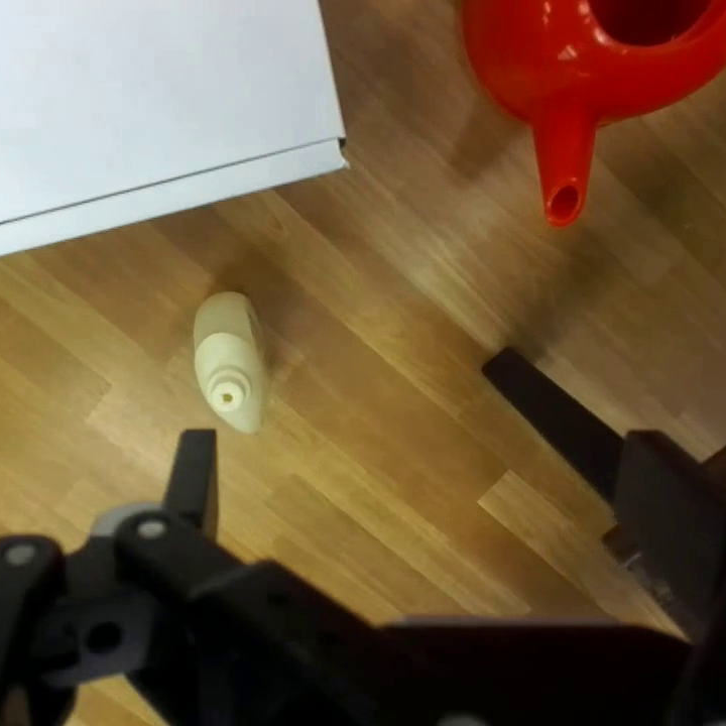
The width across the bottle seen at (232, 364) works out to 3 centimetres.
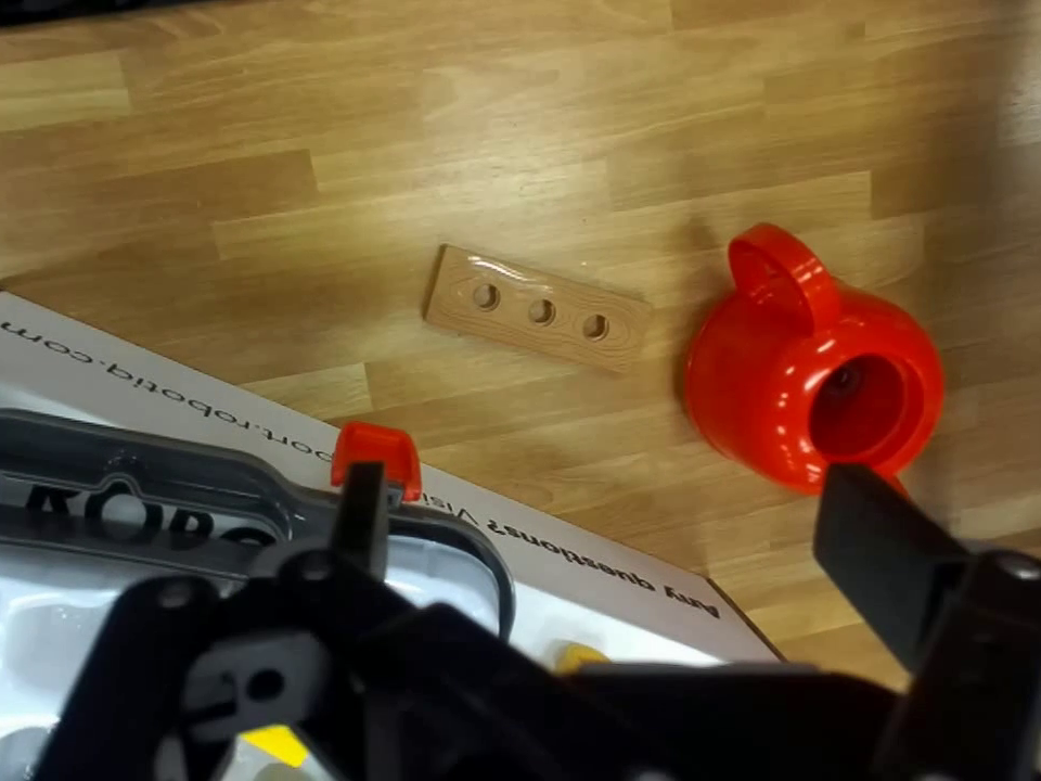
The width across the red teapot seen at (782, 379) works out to 12 centimetres.
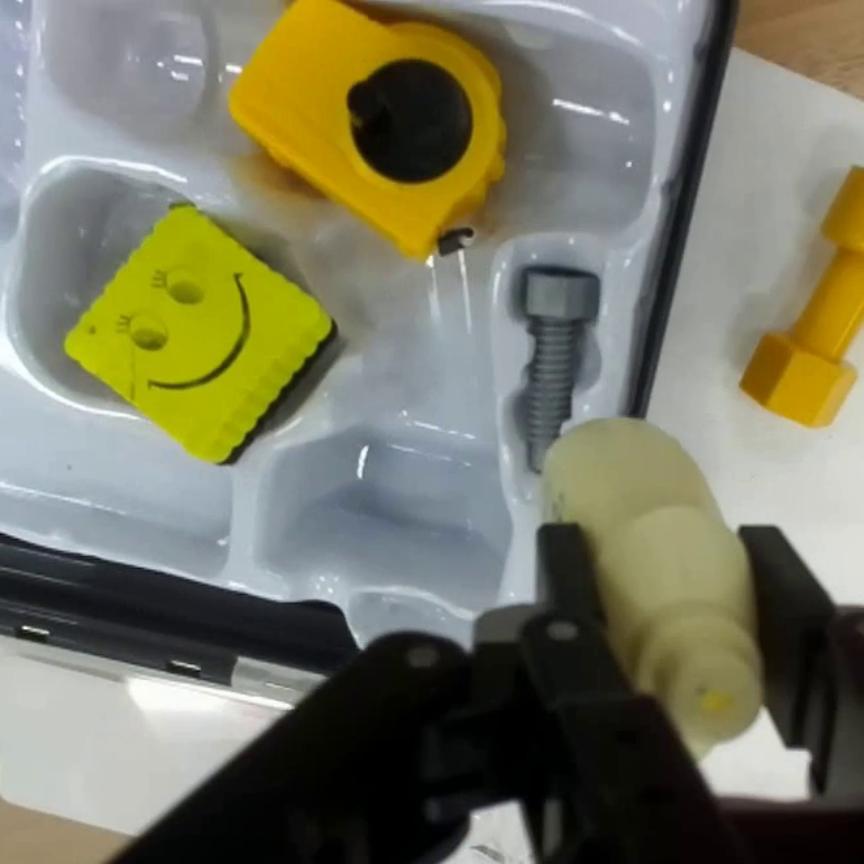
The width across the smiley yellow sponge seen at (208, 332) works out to 5 centimetres.
